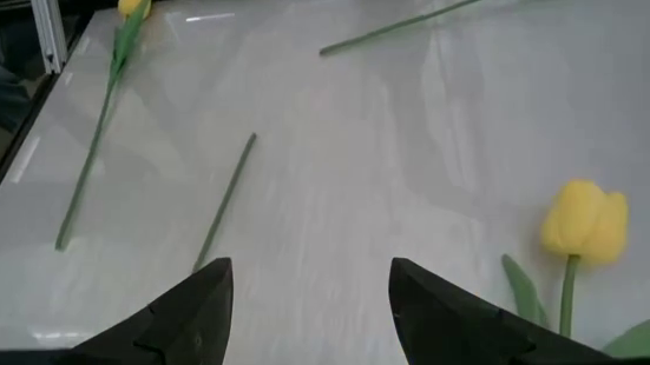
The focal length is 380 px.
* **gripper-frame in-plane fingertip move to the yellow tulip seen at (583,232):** Right: 14.7 centimeters, down: 2.3 centimeters.
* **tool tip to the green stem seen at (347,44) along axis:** 28.7 centimeters.
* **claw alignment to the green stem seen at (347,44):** Right: 5.3 centimeters, up: 7.8 centimeters.
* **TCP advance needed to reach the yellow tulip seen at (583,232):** 8.4 centimeters.
